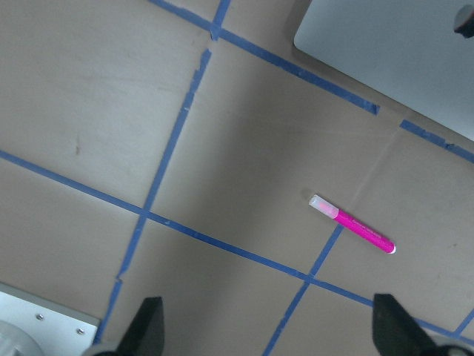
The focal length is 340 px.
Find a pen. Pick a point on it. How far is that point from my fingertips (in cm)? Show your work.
Where the fingertips would meet: at (265, 302), depth ≈ 16.0 cm
Pen: at (352, 225), depth ≈ 43.9 cm
Ahead = object depth - fingertip depth = 43.9 - 16.0 = 27.9 cm
Right of the fingertips ≈ 13.3 cm
Down from the fingertips ≈ 0.1 cm
Total distance = √(ahead² + right² + down²) = √(27.9² + 13.3² + 0.1²) = 30.9 cm
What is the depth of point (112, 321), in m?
0.508
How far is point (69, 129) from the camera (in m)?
0.415
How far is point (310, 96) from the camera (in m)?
0.396
